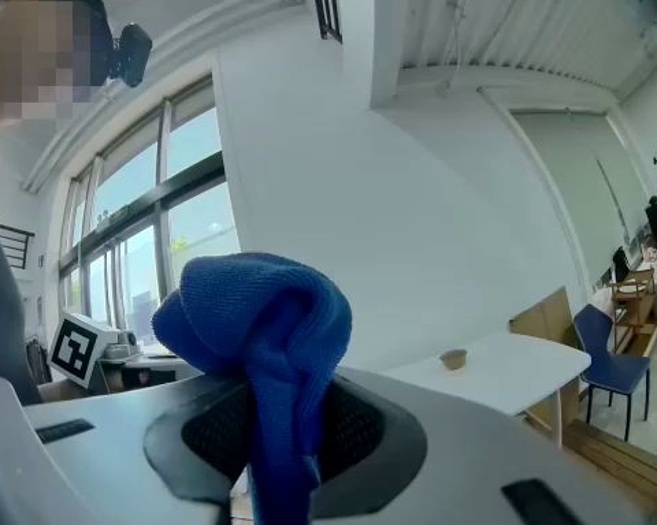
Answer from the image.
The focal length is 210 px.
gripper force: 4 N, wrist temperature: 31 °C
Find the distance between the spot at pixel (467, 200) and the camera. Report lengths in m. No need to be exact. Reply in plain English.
About 1.2 m from the camera.
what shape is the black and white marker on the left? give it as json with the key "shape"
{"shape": "square"}
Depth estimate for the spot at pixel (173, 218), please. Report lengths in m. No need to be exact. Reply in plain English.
About 1.6 m.
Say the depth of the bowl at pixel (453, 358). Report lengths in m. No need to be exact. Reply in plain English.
The depth is 0.8 m.
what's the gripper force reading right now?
4 N
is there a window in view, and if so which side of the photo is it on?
yes, there's a big window on the left side.
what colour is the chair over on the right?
the chair is dark blue.
